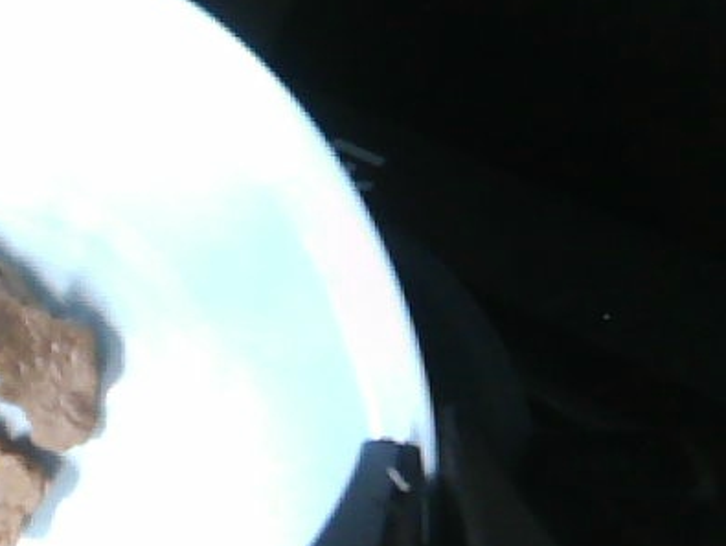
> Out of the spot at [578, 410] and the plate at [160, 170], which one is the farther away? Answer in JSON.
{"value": "spot at [578, 410]"}
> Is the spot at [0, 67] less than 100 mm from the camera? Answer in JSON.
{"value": false}
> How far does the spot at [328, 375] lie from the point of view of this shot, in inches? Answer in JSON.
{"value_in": 5.6}
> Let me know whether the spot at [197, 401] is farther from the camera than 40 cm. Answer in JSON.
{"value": false}
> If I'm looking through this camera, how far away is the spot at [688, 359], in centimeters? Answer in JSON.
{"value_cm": 17.3}
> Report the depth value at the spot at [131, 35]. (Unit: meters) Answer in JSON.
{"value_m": 0.143}
